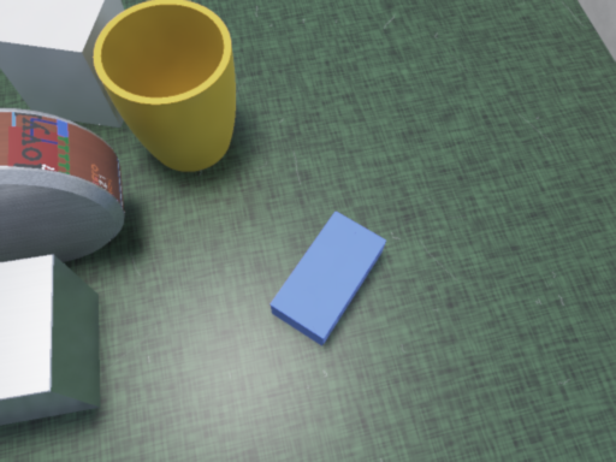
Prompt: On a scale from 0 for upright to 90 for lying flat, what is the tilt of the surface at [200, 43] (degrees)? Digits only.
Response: 3

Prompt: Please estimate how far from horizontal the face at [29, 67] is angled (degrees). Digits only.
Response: 90

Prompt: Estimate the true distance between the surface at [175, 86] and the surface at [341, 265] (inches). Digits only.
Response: 5.4

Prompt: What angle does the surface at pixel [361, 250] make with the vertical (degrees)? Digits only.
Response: 90

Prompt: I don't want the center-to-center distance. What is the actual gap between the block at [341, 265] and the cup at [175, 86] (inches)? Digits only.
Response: 2.7

